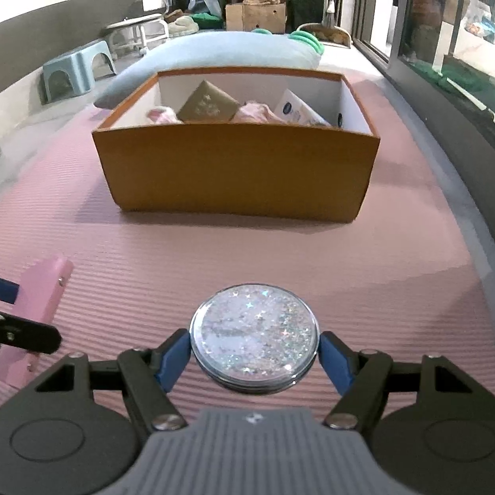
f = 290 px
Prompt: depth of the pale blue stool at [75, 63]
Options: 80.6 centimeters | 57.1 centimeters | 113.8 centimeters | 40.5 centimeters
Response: 57.1 centimeters

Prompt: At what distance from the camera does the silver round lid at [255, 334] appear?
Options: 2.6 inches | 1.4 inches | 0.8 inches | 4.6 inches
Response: 4.6 inches

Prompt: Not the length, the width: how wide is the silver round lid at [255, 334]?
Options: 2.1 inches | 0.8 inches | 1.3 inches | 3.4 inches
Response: 2.1 inches

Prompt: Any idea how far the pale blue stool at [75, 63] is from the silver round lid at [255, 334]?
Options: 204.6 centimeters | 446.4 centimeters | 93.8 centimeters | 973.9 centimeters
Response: 93.8 centimeters

